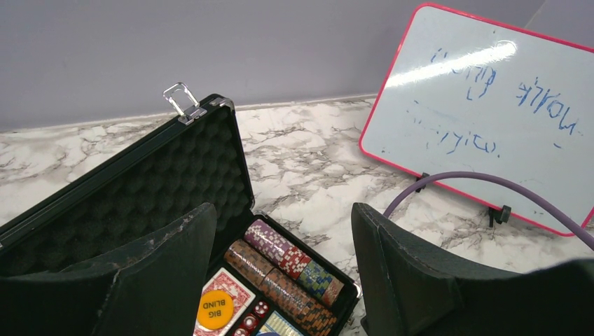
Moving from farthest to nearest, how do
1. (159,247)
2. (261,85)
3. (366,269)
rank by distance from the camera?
1. (261,85)
2. (366,269)
3. (159,247)

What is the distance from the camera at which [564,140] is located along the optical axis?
1.684 ft

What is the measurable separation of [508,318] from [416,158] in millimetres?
578

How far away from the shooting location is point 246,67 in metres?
0.606

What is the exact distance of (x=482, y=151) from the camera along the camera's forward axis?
55.2 cm

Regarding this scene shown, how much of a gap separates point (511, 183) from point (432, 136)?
0.162m

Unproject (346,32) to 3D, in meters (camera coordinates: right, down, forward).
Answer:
(0.094, -0.280, 0.607)

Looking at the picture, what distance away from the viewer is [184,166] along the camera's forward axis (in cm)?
34.5

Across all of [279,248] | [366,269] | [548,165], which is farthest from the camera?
[548,165]

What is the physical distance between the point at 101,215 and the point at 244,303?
22.2 cm

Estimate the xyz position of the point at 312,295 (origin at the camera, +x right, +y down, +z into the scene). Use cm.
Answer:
(1.8, 17.6, 42.7)

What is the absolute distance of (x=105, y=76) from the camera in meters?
0.537

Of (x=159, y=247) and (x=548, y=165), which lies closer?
(x=159, y=247)

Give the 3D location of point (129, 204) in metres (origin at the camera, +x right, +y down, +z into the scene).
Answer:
(-0.171, 0.033, 0.303)

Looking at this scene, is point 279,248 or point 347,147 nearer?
point 279,248

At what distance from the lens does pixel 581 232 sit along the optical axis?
51.1 cm

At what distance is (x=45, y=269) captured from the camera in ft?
0.860

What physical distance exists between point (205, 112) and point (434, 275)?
299 millimetres

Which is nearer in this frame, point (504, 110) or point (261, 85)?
point (504, 110)

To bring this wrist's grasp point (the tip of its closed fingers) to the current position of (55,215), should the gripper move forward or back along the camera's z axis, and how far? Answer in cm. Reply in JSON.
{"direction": "forward", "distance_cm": 9.1}

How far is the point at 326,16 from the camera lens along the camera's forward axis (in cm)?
56.7

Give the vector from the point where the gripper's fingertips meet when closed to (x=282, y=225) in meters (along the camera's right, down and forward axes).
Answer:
(-0.022, 0.073, 0.370)

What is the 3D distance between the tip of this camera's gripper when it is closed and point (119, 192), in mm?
217

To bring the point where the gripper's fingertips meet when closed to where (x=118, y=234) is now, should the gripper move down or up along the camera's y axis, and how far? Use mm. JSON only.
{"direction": "down", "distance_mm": 46}

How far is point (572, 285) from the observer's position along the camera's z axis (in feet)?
0.116

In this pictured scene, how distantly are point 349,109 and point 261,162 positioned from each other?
26.2 centimetres

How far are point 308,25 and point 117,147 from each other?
1.403 ft
